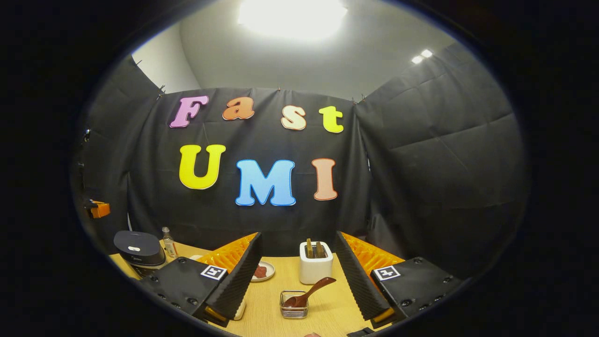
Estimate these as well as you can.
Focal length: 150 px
Q1. Depth estimate for point <306, 101>, please.
A. 47.9 inches
B. 22.8 inches
A1. A

Q2. Find the depth of point <208, 247>.
A. 49.6 inches
B. 28.0 inches
C. 87.7 inches
D. 15.8 inches
A2. B

Q3. What's the camera depth reading for point <226, 149>?
A. 35.8 inches
B. 19.1 inches
A3. A

Q4. Which is nearer to the camera, would you say: point <410, 136> or point <304, 114>?
A. point <304, 114>
B. point <410, 136>
A4. B

